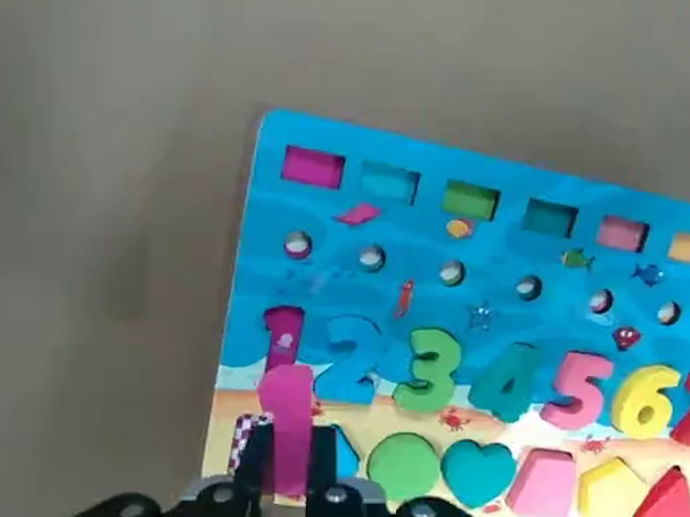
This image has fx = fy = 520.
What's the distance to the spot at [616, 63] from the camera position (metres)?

0.230 metres

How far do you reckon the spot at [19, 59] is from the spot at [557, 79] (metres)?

0.214 metres

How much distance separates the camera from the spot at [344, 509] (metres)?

0.101 metres

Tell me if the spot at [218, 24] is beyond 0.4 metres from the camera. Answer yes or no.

no

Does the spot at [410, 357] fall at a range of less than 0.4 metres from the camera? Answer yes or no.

yes

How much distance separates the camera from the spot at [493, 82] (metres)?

0.222 metres

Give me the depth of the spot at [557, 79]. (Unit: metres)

0.227 metres

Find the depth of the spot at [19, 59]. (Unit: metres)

0.190 metres

